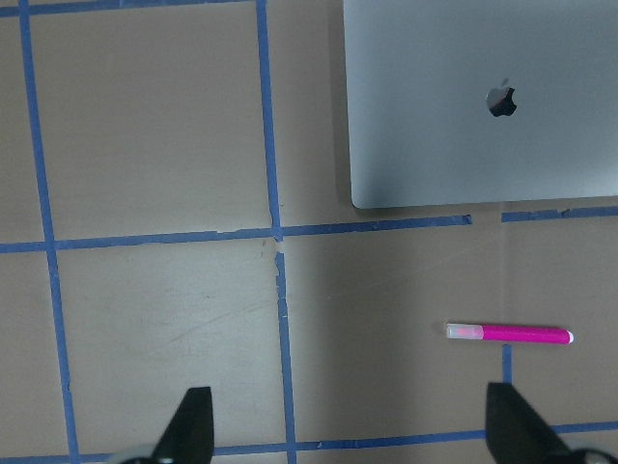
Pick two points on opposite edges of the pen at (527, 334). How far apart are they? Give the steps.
Physical size ≈ 13.4 cm
Opposite edges: (446, 331), (572, 336)
Apparent size = √((572 − 446)² + (336 − 331)²) = 126 px
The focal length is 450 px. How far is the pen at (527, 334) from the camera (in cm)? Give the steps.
Depth = focal length × physical size ÷ apparent size = 450 × 13.4 ÷ 126 = 47.9 cm
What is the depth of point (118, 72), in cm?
45.2
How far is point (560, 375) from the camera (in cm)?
49.0
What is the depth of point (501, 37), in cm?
44.2
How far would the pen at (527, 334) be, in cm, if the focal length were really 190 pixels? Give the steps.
Depth = focal length × physical size ÷ apparent size = 190 × 13.4 ÷ 126 = 20.2 cm
